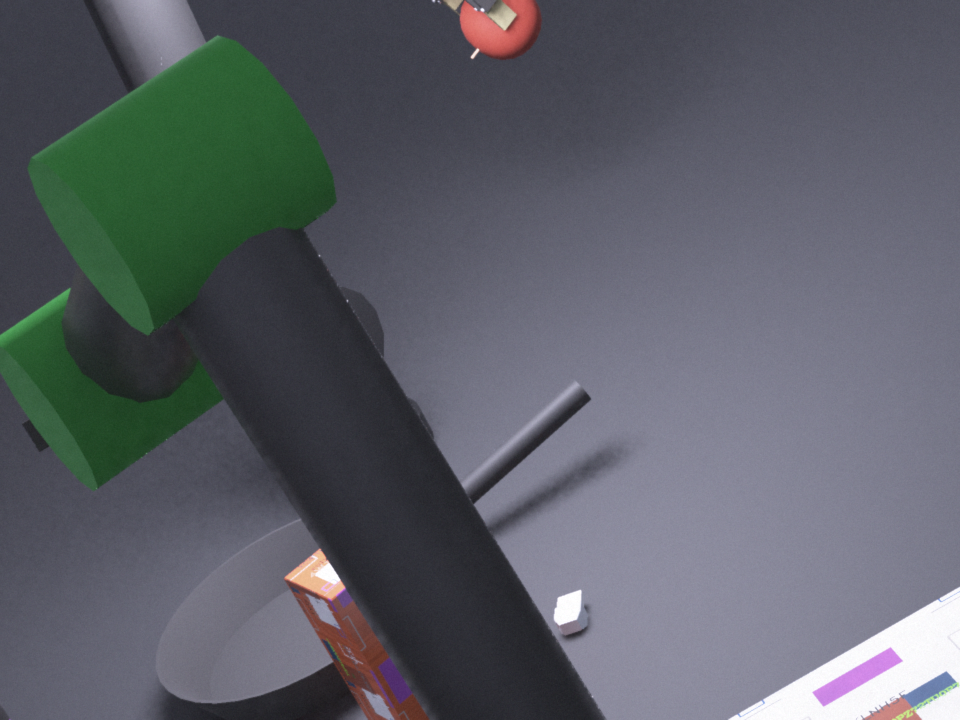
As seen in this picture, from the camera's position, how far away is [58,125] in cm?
347.9

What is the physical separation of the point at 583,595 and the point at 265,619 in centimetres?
31.7

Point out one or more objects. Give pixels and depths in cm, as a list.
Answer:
- plug (571,613): 188.2 cm

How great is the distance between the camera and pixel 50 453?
2577 mm

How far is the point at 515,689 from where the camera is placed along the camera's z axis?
1.237 metres

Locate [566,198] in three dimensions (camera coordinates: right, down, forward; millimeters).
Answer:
(86, -160, 2542)

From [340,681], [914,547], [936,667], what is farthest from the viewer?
[340,681]

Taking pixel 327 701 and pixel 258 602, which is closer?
pixel 327 701

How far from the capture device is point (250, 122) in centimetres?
115.5

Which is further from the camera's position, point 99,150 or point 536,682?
point 536,682

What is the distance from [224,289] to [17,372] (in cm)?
22.0

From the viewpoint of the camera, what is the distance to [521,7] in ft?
7.633

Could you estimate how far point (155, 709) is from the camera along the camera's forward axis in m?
2.063

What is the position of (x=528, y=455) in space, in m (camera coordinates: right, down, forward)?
(0.040, 0.080, 2.141)

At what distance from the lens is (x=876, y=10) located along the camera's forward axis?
8.502 feet

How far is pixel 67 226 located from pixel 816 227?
1172 millimetres

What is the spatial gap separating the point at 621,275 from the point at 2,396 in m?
0.773

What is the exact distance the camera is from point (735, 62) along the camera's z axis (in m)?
2.639
